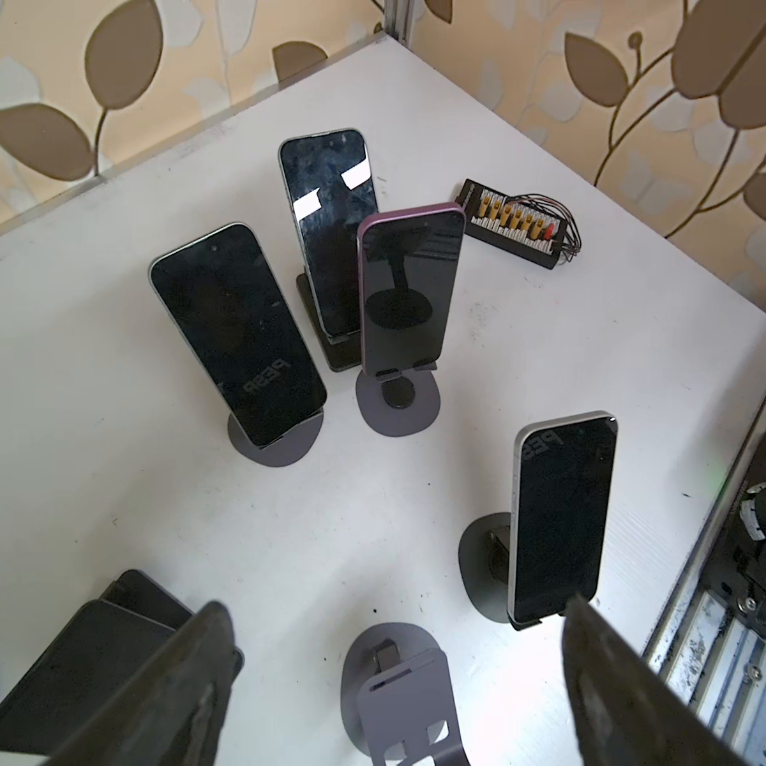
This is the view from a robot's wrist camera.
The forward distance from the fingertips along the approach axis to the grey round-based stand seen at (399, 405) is 301 millimeters.
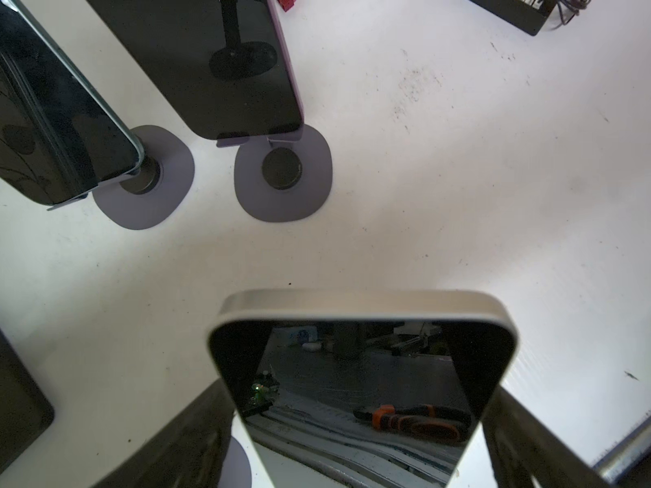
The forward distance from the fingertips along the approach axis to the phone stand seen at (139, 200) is 155 millimeters.
